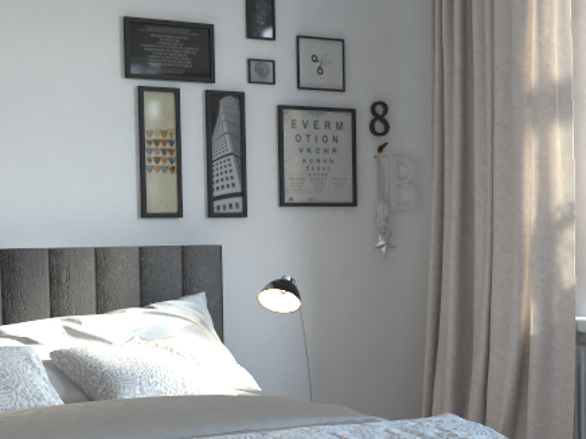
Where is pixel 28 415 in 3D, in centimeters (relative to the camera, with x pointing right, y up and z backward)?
(-69, -52, -320)

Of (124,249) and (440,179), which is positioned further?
(440,179)

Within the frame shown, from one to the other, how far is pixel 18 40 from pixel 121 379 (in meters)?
1.43

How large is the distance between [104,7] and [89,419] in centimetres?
199

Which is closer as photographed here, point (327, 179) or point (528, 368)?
point (528, 368)

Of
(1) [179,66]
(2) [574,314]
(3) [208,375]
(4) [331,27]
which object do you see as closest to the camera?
(3) [208,375]

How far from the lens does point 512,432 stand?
448 cm

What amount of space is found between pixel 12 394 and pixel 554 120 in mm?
2148

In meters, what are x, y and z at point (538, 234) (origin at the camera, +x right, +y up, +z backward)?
(0.91, -0.05, -4.37)

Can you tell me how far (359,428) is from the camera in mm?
2884

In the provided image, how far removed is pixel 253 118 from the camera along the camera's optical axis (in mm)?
4903

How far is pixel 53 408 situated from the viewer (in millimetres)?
3288

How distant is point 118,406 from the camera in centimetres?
329

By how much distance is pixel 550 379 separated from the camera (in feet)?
14.3

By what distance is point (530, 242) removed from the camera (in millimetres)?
4469

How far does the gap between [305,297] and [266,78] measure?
0.91 meters

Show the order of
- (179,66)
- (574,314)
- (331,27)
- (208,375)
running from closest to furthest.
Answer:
1. (208,375)
2. (574,314)
3. (179,66)
4. (331,27)

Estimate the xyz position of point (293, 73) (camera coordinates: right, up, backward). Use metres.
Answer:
(0.01, 0.60, -4.99)

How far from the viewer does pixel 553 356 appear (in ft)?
14.3

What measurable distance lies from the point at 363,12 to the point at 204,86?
0.82 metres

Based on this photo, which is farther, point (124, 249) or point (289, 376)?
point (289, 376)

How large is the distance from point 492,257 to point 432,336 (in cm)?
50

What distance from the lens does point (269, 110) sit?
4.94 m
